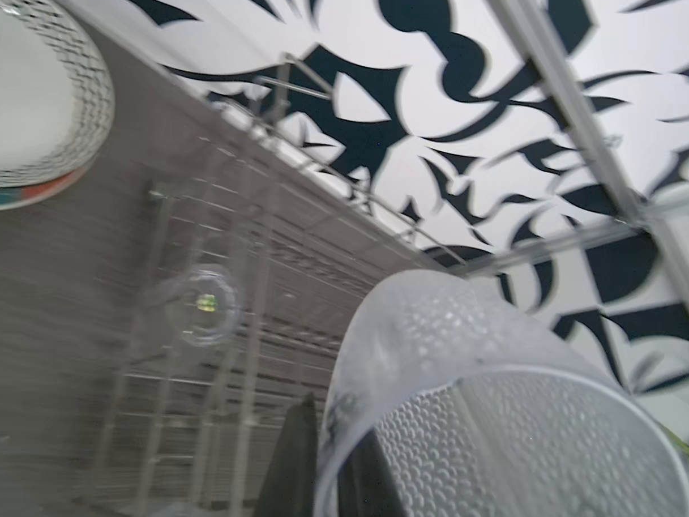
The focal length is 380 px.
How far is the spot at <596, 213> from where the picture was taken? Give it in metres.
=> Roughly 0.868 metres from the viewpoint.
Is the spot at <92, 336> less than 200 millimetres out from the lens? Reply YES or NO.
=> NO.
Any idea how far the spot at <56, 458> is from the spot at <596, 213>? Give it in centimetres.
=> I get 99.6 centimetres.
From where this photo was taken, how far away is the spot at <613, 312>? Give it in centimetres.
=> Roughly 82.8 centimetres.
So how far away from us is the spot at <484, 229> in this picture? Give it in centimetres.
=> It's about 91.4 centimetres away.
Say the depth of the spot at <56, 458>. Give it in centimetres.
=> I'd say 31.9 centimetres.
